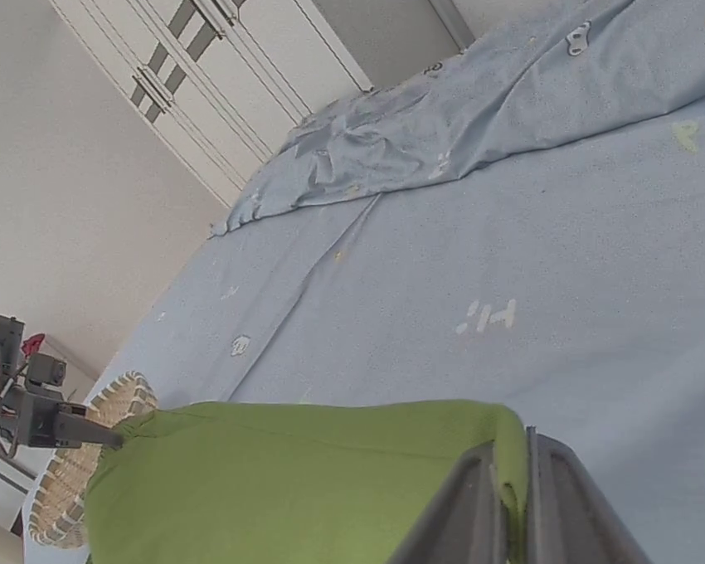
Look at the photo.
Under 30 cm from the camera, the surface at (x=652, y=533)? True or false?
True
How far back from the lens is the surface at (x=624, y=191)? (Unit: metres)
0.286 m or so.
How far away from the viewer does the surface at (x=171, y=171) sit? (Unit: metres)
2.627 m, roughly.
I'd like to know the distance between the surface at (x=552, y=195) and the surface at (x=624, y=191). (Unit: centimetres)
It comes to 7.4 cm.
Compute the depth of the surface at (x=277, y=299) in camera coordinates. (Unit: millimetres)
Around 631 mm.
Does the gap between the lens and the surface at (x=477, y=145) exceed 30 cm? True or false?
True
